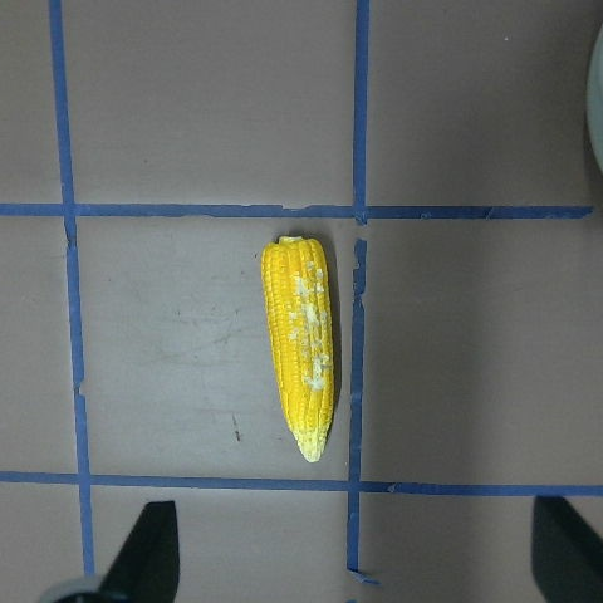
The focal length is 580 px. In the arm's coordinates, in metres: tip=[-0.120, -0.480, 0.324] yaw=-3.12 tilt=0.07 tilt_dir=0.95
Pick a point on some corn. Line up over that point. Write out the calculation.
Corn: pixel (294, 264)
Spot straight below the gripper: (337, 307)
Offset right in the image ≈ -0.033 m
Offset up in the image ≈ 0.040 m
Image right, in the arm's axes = (cos(yaw), sin(yaw)) = (cos(-3.12), sin(-3.12)) = (-1.000, -0.022)
Image up, in the arm's axes = (-sin(yaw), cos(yaw)) = (0.022, -1.000)
Move = offset right * image right + offset up * image up = -0.033 * (-1.000, -0.022) + 0.040 * (0.022, -1.000) = (0.034, -0.039) m
Target = tip + move = (-0.120, -0.480) + (0.034, -0.039) = (-0.086, -0.519) m
Distance to move = sqrt(0.034^2 + (-0.039)^2) = 0.052 m
Lined up before the move (within 0.02 m)? 0.052 >= 0.02, so no
